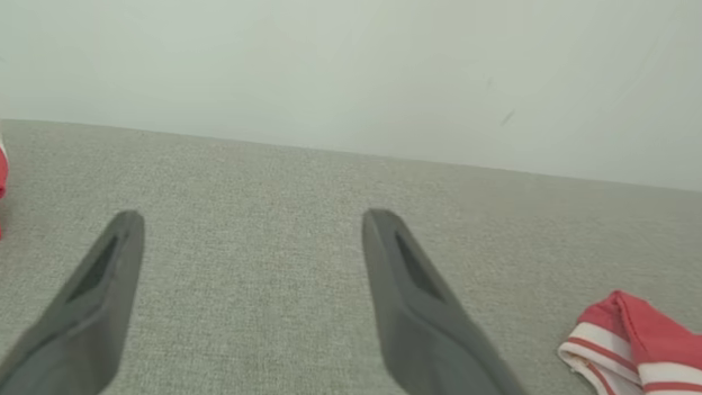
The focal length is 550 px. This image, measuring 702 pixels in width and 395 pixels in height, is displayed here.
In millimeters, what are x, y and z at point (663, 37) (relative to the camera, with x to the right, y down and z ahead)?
(318, -166, 625)

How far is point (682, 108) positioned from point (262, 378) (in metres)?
0.61

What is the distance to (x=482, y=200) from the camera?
41.8cm

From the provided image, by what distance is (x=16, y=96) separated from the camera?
54.8 cm

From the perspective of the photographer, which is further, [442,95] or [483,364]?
[442,95]

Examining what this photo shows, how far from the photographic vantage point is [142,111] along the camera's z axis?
57.8 cm

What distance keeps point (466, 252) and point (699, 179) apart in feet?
1.64

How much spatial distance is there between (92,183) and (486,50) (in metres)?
0.43

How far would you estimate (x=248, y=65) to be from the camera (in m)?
0.57

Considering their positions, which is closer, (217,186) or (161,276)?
(161,276)

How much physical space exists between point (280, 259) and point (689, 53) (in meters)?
0.55

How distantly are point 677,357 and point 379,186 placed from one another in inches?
7.95

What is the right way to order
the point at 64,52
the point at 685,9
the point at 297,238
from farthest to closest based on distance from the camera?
the point at 685,9 → the point at 64,52 → the point at 297,238

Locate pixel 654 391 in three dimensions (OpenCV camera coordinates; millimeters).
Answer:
(121, 79, 251)

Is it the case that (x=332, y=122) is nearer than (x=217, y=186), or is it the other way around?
(x=217, y=186)

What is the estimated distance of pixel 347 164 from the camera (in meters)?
0.44

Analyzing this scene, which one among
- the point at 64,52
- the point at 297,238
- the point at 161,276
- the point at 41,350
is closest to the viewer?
the point at 41,350

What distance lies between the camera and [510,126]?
25.61 inches

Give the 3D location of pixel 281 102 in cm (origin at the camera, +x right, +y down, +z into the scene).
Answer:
(-7.7, -10.3, 59.7)

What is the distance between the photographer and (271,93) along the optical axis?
59.0cm

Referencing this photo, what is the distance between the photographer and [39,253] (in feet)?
0.89

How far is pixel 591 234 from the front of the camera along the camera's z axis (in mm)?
400

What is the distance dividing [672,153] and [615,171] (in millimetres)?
63
